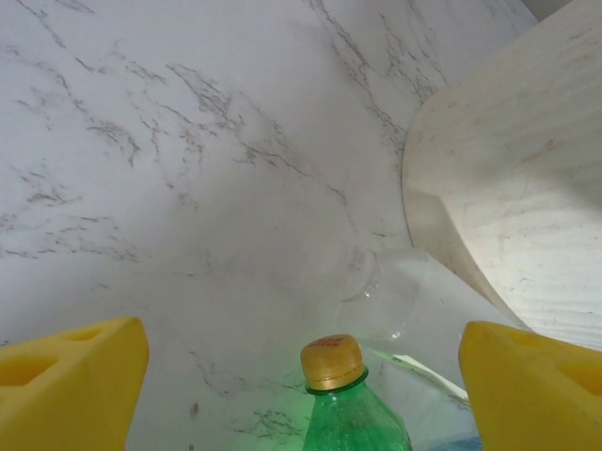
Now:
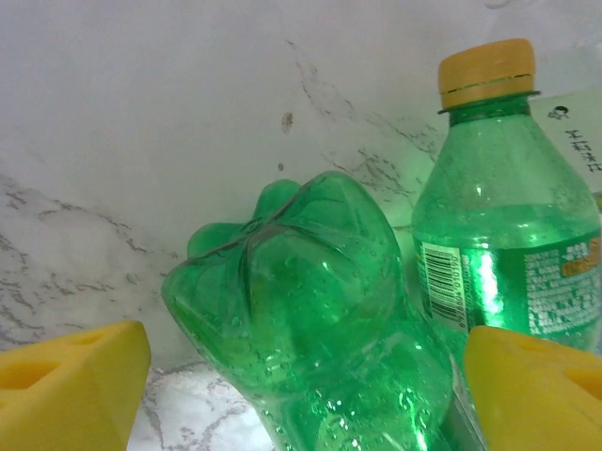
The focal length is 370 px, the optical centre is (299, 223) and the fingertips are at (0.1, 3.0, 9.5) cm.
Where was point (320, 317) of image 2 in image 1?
out of view
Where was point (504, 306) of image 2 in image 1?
out of view
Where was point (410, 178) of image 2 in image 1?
[300, 419]
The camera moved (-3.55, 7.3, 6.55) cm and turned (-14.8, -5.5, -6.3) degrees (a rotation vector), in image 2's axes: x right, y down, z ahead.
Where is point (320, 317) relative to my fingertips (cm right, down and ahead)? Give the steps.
Match in image 1: out of view, so can't triangulate
Estimated depth ≈ 9.2 cm
Right of the camera = (x - centre x) * depth / focal length = (320 - 299) * 9.2 / 370 = 0.5 cm
Down from the camera = (y - centre y) * depth / focal length = (317 - 223) * 9.2 / 370 = 2.3 cm
Offset = (right, down, depth) - fingertips = (0.5, 2.3, 9.2) - (0.1, 3.0, 9.5) = (0.4, -0.7, -0.3) cm
Between the fingers? yes
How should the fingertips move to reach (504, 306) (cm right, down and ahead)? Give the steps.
Match in image 1: out of view, so can't triangulate
Estimated depth ≈ 11.6 cm
Right of the camera = (x - centre x) * depth / focal length = (504 - 299) * 11.6 / 370 = 6.4 cm
Down from the camera = (y - centre y) * depth / focal length = (306 - 223) * 11.6 / 370 = 2.6 cm
Offset = (right, down, depth) - fingertips = (6.4, 2.6, 11.6) - (0.1, 3.0, 9.5) = (6.3, -0.4, 2.1) cm
Between the fingers? no
